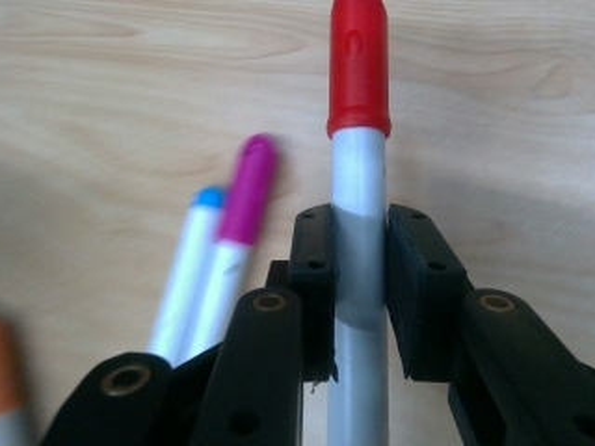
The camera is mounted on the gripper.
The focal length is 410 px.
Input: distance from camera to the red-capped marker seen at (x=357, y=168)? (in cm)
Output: approximately 10.2 centimetres
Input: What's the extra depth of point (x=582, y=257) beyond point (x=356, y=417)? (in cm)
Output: approximately 4.3 centimetres
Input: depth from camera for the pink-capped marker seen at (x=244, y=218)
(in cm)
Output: approximately 16.3 centimetres
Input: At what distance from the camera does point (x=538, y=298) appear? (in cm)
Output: approximately 13.5 centimetres
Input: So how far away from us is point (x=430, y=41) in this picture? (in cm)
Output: approximately 16.4 centimetres
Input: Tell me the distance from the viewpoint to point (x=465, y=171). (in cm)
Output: approximately 15.0 centimetres
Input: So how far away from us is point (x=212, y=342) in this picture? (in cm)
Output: approximately 15.9 centimetres
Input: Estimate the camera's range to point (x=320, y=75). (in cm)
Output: approximately 17.9 centimetres
